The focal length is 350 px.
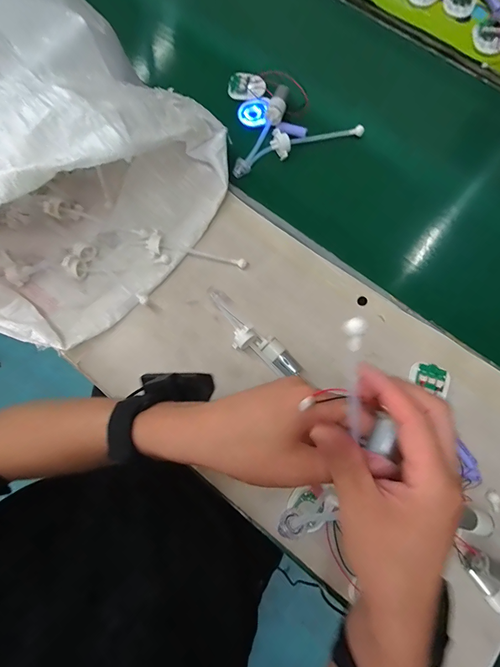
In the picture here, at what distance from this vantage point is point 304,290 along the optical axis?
48.5 cm

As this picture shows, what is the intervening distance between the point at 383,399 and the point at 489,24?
0.730 m

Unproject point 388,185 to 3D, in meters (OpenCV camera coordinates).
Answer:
(0.243, -0.260, 0.608)

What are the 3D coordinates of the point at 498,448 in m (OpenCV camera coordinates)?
(0.310, 0.144, 0.433)

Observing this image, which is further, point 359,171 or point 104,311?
point 359,171

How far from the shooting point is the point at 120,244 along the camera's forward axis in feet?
1.673

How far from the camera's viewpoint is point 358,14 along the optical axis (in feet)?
2.004

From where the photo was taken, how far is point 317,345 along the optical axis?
48.0cm

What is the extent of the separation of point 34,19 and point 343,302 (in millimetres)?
488

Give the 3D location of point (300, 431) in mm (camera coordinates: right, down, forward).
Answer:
(33, 64, 226)

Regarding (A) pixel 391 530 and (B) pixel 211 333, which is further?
(B) pixel 211 333

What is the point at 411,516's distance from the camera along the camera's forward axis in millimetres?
193

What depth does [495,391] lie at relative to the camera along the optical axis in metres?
0.444

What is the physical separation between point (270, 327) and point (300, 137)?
30.2 centimetres

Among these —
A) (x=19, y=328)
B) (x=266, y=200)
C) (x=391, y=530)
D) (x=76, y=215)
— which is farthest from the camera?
(x=266, y=200)

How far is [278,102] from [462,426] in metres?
0.539

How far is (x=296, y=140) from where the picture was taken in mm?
531

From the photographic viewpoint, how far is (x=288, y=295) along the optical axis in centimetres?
48.5

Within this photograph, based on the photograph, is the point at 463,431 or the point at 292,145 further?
the point at 292,145

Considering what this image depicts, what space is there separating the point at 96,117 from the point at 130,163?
19.2 cm

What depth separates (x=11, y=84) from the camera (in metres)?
0.338

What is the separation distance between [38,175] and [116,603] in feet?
1.295

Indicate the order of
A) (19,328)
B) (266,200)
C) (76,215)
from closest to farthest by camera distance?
1. (19,328)
2. (76,215)
3. (266,200)
